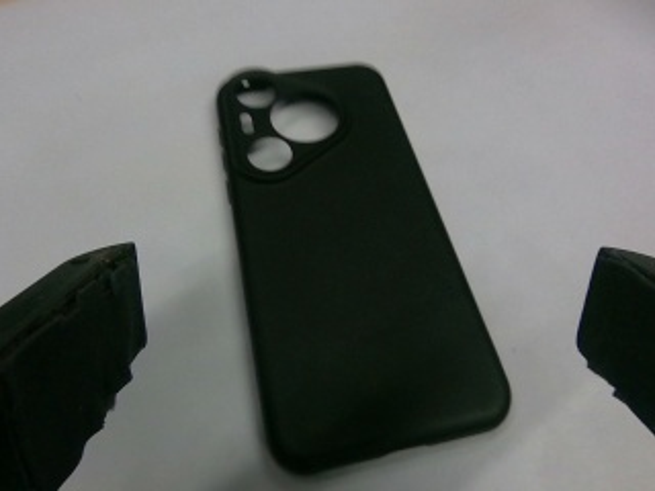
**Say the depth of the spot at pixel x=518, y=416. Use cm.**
14.5 centimeters.

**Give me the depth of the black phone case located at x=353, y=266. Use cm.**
15.6 centimeters.

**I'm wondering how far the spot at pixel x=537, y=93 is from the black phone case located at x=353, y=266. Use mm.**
142 millimeters.

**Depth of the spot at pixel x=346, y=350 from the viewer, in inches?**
5.6 inches.

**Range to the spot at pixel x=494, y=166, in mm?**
196 millimeters.

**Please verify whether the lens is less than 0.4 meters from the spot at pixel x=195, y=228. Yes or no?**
Yes.

